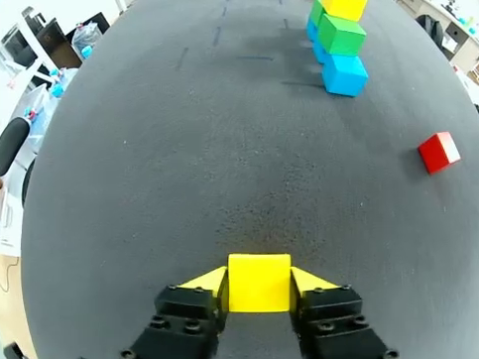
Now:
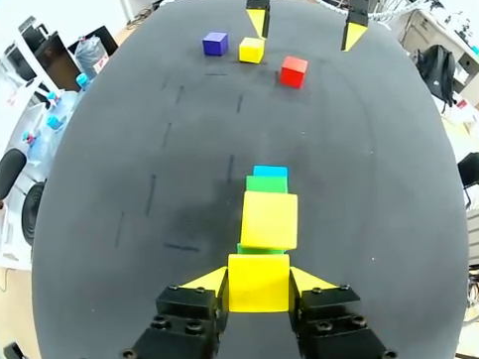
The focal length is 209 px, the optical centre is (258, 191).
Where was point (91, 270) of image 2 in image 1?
[136, 99]
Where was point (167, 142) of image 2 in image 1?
[226, 14]
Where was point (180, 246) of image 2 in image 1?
[254, 57]
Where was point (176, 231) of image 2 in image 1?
[247, 50]
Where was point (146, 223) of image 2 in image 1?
[214, 49]
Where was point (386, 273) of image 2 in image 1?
[428, 103]
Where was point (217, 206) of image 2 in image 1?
[283, 38]
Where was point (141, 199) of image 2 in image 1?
[207, 38]
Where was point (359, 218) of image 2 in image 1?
[392, 62]
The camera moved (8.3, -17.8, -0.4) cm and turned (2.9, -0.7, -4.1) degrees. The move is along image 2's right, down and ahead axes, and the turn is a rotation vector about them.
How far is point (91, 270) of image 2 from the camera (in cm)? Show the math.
Match in image 1: (136, 99)
Lens distortion: too large to triangulate
Depth by eye ≈ 17.0 cm
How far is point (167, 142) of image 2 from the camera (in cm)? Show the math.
Match in image 1: (226, 14)
Lens distortion: too large to triangulate
Depth by eye ≈ 22.4 cm
